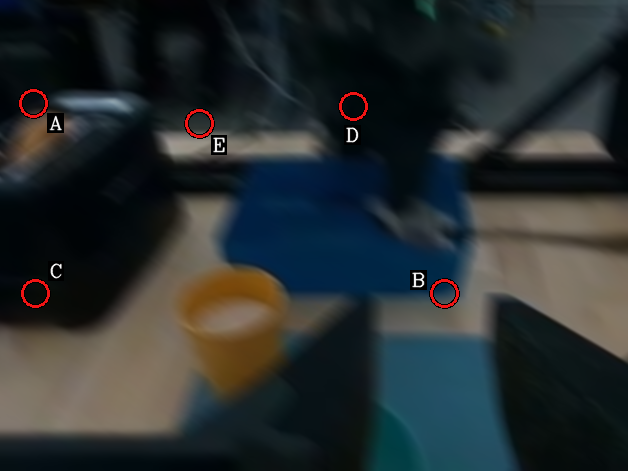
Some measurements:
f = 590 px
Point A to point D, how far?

314.8 centimeters

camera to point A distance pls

316.5 centimeters

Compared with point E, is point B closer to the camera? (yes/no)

Yes

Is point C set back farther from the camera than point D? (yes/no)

Yes

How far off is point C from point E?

286.5 centimeters

